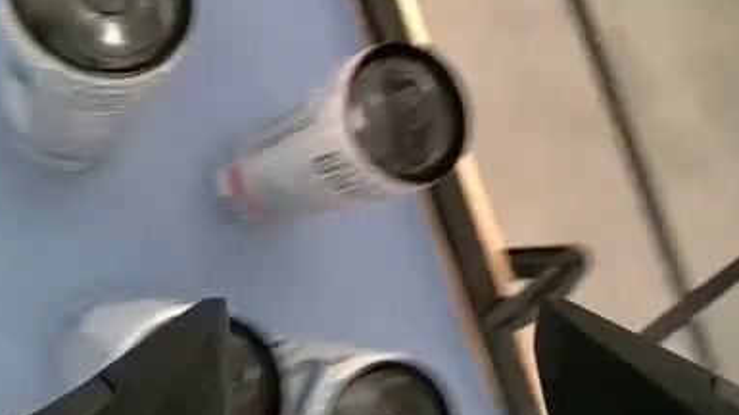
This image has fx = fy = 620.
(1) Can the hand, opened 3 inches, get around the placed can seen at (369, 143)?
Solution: Yes.
